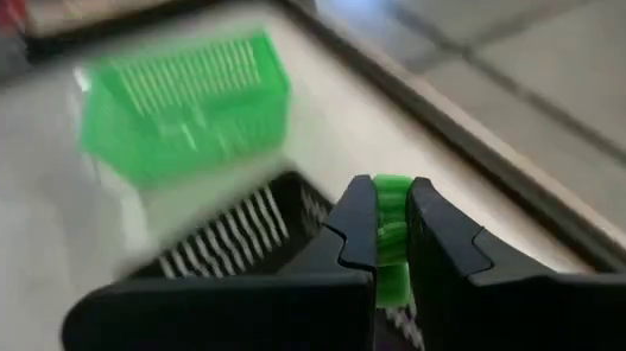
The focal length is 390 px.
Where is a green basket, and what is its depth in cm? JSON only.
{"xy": [185, 109], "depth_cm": 36.3}
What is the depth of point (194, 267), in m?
0.225
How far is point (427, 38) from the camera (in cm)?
203.7
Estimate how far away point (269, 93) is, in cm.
36.7
